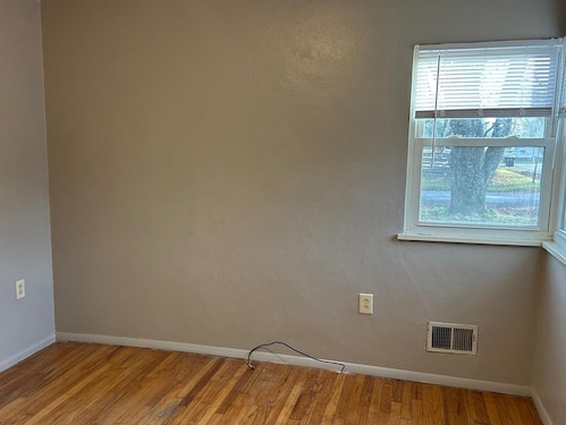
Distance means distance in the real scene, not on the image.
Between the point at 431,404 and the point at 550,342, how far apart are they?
0.68m

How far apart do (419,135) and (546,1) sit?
0.88 m

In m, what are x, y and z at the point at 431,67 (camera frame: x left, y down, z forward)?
(-0.81, -0.79, 2.72)

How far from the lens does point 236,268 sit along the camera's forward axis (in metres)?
3.11

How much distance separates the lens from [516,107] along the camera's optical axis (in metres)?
2.63

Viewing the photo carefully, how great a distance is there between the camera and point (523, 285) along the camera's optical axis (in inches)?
106

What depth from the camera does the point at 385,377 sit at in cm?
293

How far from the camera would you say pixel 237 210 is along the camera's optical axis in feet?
10.0

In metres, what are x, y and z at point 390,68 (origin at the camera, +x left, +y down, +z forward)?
(-0.59, -0.79, 2.74)

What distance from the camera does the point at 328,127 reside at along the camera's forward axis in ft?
9.37

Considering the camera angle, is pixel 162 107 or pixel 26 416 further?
pixel 162 107

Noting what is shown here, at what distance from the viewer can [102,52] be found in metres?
3.11

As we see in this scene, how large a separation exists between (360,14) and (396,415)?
7.07ft

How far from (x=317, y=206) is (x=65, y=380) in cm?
180

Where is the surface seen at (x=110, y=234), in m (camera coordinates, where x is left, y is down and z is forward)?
(1.15, 0.14, 3.26)

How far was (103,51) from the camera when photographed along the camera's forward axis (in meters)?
3.11

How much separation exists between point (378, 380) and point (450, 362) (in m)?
0.43

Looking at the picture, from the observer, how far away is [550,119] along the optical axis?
260cm

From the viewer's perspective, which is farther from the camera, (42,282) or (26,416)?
(42,282)

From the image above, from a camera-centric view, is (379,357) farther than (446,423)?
Yes

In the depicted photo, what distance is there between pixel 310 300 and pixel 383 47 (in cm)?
153
